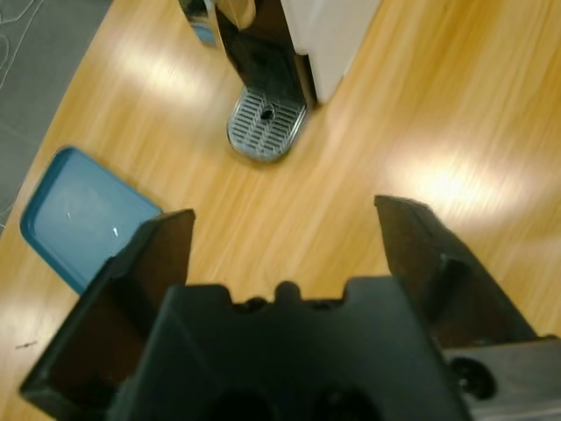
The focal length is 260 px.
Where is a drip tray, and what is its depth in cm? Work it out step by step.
Location: (266, 123)
Endpoints: (256, 158), (272, 97)
Span in the image = √((272 - 256)² + (158 - 97)²) = 63 px
Physical span ≈ 7.5 cm
Depth = focal length × physical span / span in the image = 260 × 7.5 / 63 = 31.0 cm
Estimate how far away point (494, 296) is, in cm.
6.4
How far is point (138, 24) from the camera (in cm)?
40.0
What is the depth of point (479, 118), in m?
0.275
